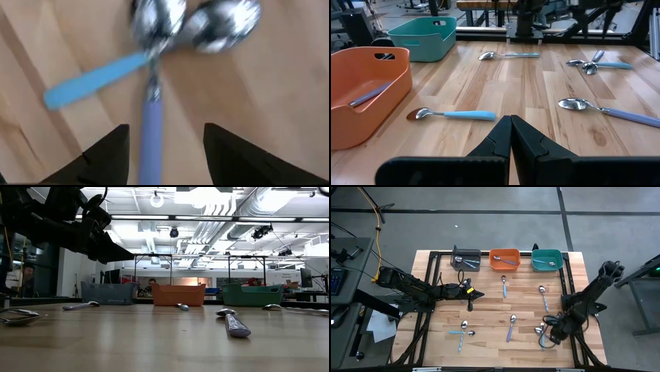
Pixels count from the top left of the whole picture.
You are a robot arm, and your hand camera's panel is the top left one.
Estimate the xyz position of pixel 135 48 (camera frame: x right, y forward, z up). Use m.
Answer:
(-0.019, 0.155, 0.029)

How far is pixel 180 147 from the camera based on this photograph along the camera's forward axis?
16.7 centimetres

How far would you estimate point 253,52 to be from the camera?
5.61 inches

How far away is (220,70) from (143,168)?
0.290 ft

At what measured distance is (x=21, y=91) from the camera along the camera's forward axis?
0.597 ft

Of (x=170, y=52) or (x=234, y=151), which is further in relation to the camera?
(x=170, y=52)

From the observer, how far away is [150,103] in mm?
162

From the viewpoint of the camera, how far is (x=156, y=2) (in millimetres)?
140

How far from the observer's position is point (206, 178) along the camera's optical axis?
169 mm

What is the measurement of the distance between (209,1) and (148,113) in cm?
7.9

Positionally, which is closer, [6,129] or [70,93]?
[70,93]

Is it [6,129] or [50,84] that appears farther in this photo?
[6,129]

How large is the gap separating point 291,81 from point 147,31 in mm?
88

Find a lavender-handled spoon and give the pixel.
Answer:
(150, 137)

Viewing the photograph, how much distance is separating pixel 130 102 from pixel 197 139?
52 millimetres

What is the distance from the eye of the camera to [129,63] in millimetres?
152

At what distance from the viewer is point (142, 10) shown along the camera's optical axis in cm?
14.4

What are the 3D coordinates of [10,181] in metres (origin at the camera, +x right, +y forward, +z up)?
(-0.144, 0.211, -0.083)
